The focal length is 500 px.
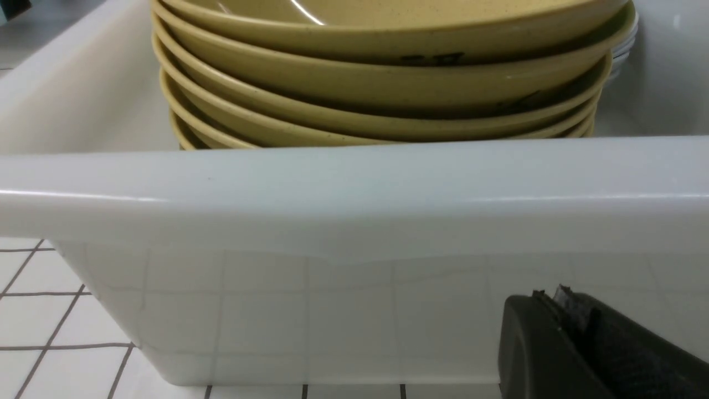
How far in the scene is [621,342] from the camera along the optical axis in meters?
0.095

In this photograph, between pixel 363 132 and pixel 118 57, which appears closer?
pixel 363 132

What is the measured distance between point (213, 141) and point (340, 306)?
78 mm

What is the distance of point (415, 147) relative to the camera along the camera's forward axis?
139 millimetres

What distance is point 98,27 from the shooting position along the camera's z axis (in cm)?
24.5

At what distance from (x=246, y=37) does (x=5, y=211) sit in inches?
3.34

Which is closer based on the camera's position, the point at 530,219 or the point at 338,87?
the point at 530,219

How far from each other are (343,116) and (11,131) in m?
0.120

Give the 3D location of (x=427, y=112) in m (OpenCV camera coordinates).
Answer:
(0.024, -0.032, 0.170)

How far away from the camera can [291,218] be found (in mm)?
125

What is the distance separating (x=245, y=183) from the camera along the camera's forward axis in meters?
0.131

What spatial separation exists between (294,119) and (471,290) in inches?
3.37

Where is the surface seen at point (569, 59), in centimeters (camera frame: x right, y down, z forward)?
(7.1, -4.9, 16.8)

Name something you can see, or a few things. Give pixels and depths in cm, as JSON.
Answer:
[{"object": "white tub", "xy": [354, 188], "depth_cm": 12.8}]

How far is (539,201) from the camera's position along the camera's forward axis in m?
0.121

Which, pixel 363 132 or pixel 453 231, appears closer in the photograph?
pixel 453 231

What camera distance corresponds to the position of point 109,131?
231 millimetres

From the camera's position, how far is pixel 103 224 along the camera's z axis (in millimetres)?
131
